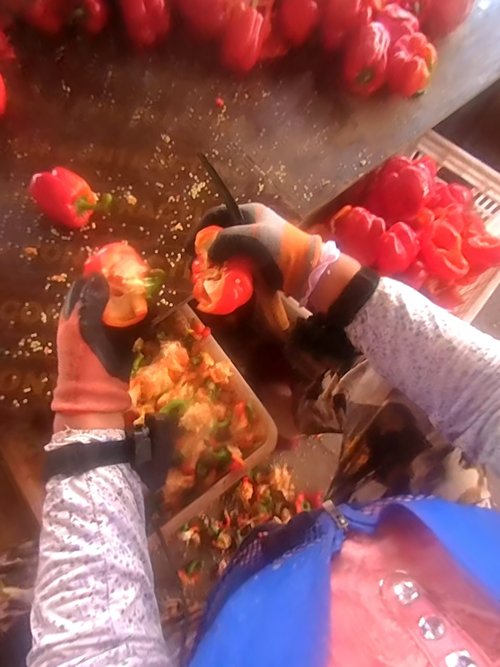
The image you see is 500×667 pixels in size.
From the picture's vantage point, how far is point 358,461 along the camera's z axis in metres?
0.418

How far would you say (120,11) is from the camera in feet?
2.016

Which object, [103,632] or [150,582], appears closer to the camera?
[103,632]

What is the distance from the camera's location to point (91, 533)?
271mm

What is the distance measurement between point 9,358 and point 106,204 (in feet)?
0.880

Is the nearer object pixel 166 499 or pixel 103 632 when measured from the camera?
pixel 103 632

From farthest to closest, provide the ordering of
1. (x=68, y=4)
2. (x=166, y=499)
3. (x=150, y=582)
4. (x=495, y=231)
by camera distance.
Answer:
(x=495, y=231) > (x=68, y=4) > (x=166, y=499) > (x=150, y=582)

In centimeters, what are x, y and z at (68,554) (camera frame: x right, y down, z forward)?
(-14.2, 17.2, 26.2)

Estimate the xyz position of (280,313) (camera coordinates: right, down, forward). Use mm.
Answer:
(39, -25, 423)

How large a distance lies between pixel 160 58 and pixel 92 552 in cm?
80.3

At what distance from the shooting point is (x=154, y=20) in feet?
2.045

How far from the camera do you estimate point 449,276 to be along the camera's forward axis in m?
0.610

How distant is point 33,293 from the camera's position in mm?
498

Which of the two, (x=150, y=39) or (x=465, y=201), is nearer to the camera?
(x=150, y=39)

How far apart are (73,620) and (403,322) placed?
35.3 cm

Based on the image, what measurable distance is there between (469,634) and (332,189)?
22.69 inches

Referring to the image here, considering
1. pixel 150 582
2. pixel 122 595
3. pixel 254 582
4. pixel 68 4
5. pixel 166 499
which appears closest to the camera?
pixel 254 582

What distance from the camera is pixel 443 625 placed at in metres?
0.169

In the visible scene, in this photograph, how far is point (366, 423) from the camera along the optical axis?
1.327 ft

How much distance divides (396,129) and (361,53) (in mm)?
140

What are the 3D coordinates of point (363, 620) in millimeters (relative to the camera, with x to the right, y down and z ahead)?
(66, 167, 195)

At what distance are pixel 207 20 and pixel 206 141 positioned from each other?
250mm

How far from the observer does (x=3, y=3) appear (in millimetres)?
593
